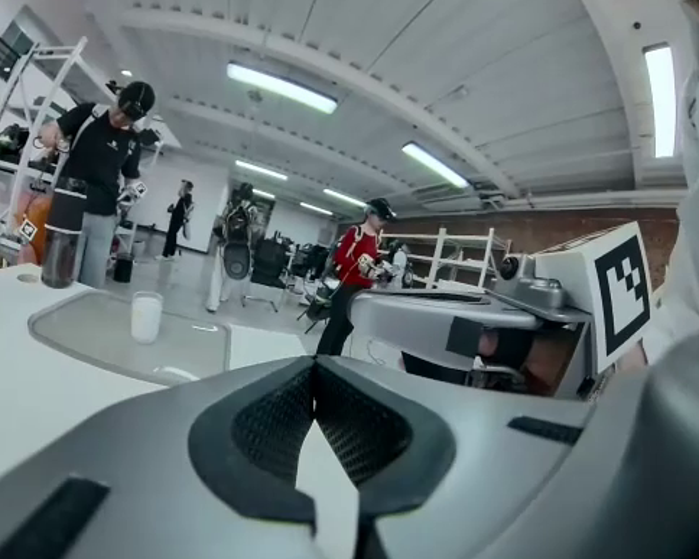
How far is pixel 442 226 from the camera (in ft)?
15.206

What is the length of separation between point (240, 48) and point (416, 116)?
2.152 metres

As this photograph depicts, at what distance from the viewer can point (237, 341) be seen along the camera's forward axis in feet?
1.512

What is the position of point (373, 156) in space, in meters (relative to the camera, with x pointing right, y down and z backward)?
(0.484, -2.201, -3.589)

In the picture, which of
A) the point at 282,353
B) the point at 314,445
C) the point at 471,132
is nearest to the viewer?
the point at 314,445

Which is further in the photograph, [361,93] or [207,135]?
[207,135]

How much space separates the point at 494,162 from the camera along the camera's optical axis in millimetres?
2739

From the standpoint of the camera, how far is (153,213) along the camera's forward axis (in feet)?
12.914

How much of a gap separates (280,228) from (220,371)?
4896 mm

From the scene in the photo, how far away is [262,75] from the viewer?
4.857ft

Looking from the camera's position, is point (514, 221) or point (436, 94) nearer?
point (436, 94)

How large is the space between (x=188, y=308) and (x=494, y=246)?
4490mm

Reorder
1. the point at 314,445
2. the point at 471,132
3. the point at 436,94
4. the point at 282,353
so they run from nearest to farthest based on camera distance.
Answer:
1. the point at 314,445
2. the point at 282,353
3. the point at 436,94
4. the point at 471,132

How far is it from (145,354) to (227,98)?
12.707ft

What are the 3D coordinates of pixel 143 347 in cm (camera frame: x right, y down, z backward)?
(-34.7, 13.3, -28.0)

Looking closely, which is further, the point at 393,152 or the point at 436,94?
the point at 393,152

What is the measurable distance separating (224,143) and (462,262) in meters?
5.522

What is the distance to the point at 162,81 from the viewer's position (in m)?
1.770

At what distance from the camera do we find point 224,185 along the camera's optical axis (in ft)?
14.502

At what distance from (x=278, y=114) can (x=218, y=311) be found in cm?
308.8

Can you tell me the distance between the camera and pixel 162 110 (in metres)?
2.292

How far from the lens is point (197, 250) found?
4555mm

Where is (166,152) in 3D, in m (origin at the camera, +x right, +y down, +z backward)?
(-4.464, -3.044, -3.677)
